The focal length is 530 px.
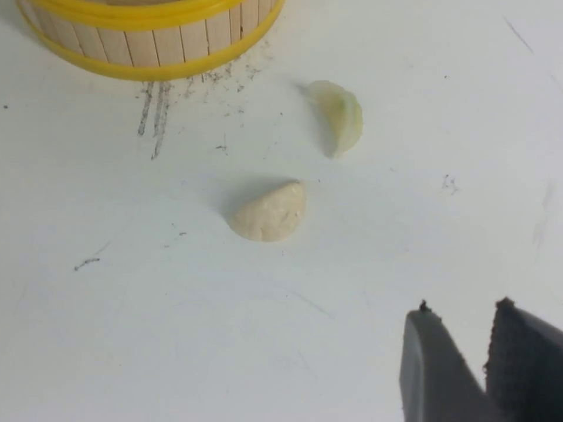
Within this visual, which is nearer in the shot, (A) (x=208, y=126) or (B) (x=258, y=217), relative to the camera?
(B) (x=258, y=217)

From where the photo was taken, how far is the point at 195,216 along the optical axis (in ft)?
1.170

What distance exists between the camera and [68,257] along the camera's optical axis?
0.338 metres

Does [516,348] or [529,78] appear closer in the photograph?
[516,348]

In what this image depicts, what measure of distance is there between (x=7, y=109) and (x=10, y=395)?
203 millimetres

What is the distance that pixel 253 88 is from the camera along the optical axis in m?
0.404

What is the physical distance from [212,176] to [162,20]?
10.7 centimetres

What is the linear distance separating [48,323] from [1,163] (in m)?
0.122

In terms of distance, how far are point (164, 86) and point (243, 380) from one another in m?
0.222

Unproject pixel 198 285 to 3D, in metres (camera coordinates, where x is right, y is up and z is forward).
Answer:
(-0.053, -0.047, 0.337)

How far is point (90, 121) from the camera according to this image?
1.254 ft

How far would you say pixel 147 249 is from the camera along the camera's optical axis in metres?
0.344

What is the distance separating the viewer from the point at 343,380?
0.318 m

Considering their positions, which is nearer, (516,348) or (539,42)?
(516,348)

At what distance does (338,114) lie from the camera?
0.379m

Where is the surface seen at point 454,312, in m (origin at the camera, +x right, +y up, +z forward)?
(0.109, -0.064, 0.341)

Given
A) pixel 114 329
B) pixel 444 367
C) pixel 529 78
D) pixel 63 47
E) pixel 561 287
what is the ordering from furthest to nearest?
pixel 529 78 → pixel 63 47 → pixel 561 287 → pixel 114 329 → pixel 444 367

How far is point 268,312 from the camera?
332 millimetres

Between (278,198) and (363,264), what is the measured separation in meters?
0.071

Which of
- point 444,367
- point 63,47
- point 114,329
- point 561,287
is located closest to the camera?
point 444,367

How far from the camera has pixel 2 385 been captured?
303mm

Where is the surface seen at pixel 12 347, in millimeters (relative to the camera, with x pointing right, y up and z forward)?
(-162, -82, 313)

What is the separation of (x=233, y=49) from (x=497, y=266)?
0.243 metres
